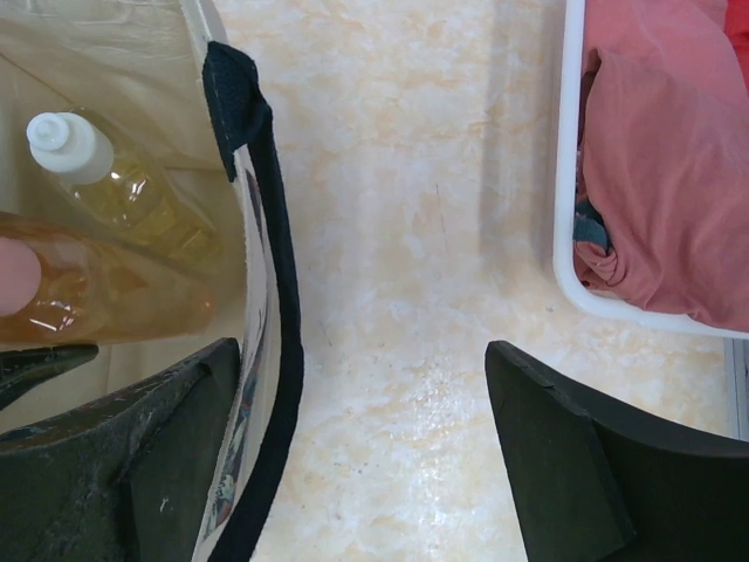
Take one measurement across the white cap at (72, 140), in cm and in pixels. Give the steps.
Real size ≈ 2.9 cm
Edges: (53, 172), (86, 119)
Size in pixels = sqrt((86 - 53)^2 + (172 - 119)^2) = 62 px
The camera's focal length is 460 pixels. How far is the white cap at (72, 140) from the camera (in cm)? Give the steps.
Depth = focal length * real size / size in pixels = 460 * 2.9 / 62 = 21.5 cm
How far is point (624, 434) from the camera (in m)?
0.074
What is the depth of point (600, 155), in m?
0.327
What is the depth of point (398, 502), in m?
0.385
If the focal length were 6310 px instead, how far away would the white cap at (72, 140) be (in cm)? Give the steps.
Depth = focal length * real size / size in pixels = 6310 * 2.9 / 62 = 295.1 cm
